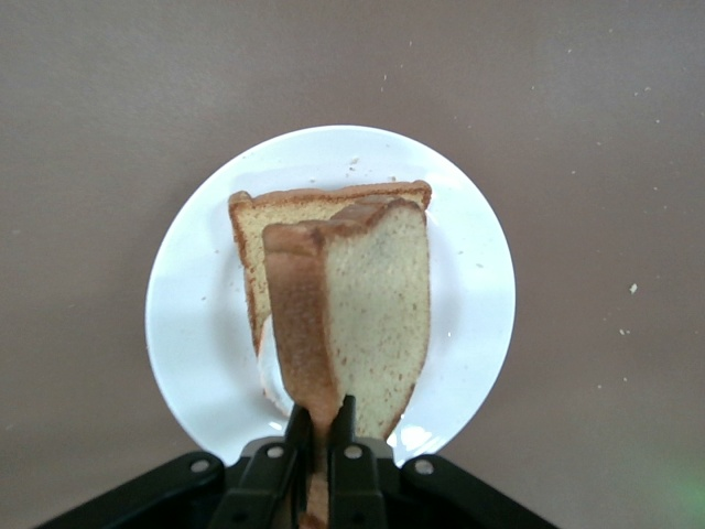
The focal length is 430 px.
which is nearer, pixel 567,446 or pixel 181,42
pixel 181,42
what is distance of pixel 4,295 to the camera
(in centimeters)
24.2 centimetres
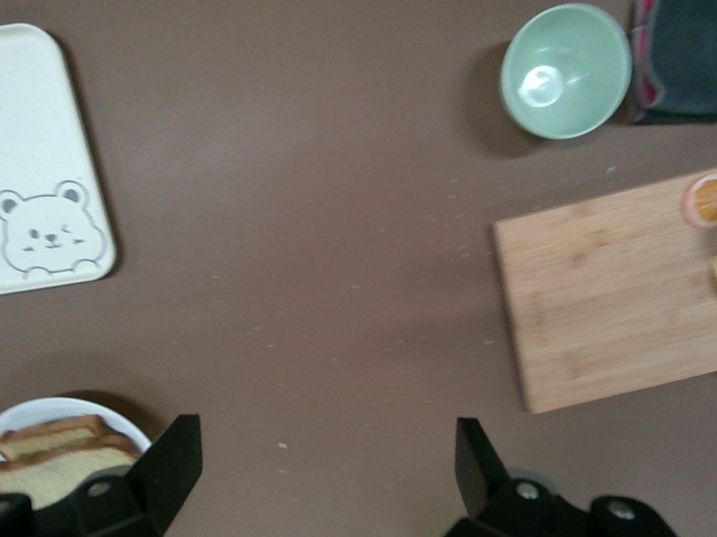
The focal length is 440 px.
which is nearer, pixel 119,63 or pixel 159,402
pixel 119,63
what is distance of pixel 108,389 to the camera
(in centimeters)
52.4 centimetres
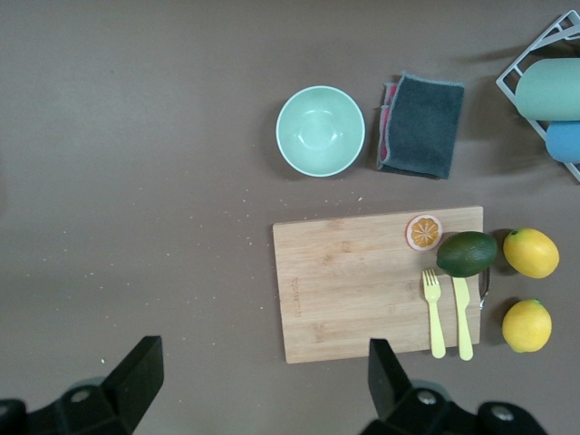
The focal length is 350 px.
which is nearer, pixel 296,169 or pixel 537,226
pixel 296,169
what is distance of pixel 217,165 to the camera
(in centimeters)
53.3 centimetres
